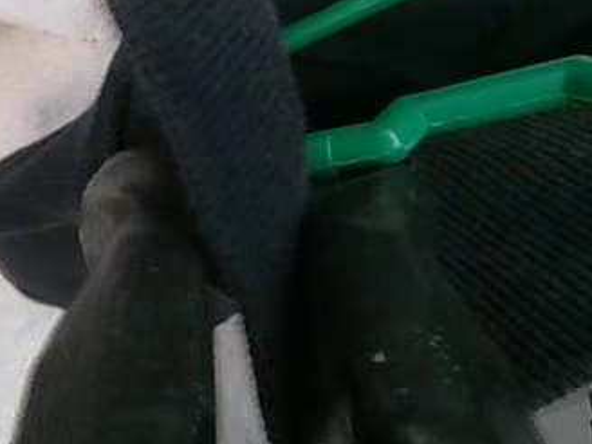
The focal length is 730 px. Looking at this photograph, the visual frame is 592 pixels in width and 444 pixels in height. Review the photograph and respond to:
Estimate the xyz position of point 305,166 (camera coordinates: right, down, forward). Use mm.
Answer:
(1, -6, 78)

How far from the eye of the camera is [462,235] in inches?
3.87

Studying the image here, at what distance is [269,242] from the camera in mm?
72

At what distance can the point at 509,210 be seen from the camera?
0.098 meters

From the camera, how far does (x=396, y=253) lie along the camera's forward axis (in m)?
0.070

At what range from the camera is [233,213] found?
7.0cm

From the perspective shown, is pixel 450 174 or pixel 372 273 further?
pixel 450 174

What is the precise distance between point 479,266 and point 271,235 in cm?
3.4

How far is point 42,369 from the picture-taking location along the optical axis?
63 millimetres

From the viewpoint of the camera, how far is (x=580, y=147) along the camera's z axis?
0.326 ft

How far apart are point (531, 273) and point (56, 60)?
66.9 cm

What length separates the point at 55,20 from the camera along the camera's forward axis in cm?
68.5

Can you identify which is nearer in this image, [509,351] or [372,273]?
[372,273]

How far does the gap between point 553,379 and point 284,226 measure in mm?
37

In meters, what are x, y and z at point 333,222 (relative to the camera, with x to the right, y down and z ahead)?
(0.004, 0.000, 0.074)

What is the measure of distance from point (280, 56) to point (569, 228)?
0.044 metres

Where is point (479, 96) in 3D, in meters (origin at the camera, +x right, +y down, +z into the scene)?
(0.022, -0.015, 0.090)

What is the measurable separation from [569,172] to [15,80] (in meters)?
0.666

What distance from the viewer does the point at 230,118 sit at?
7.1cm

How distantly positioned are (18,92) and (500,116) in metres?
0.662
